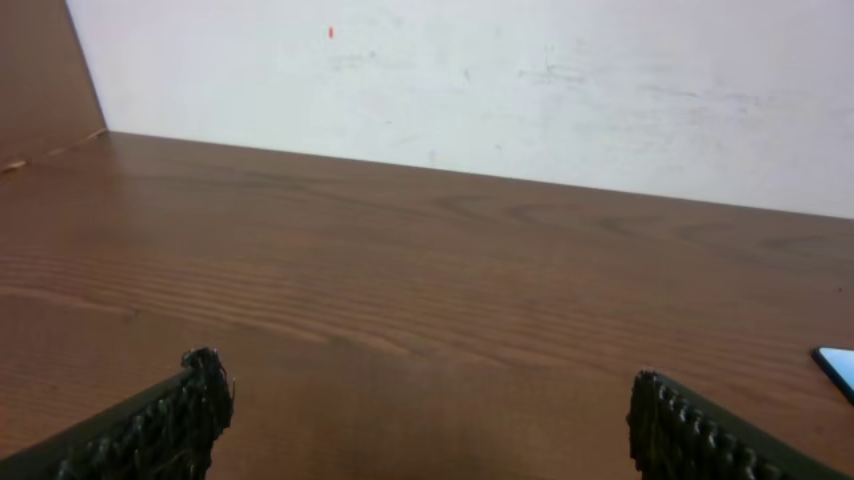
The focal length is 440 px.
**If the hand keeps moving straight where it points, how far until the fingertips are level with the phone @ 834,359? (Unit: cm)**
19.6 cm

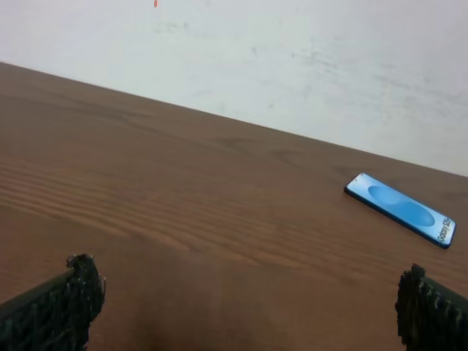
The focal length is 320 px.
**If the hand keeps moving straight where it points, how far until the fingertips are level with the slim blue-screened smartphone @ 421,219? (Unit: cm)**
30.3 cm

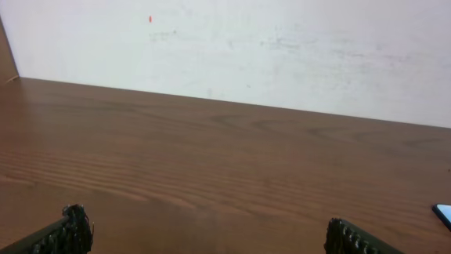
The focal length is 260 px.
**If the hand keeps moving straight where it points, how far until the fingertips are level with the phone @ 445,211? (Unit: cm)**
19.6 cm

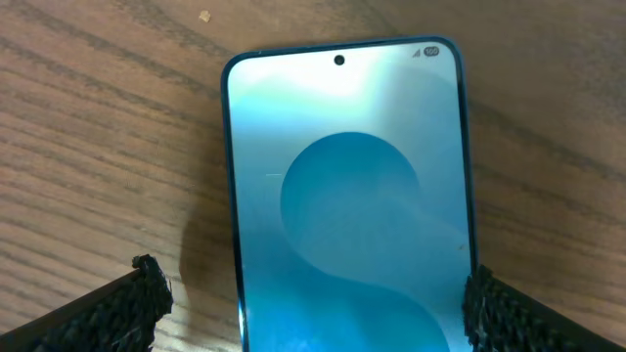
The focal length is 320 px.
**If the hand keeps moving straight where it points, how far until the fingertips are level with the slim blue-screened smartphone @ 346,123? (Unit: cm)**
2.5 cm

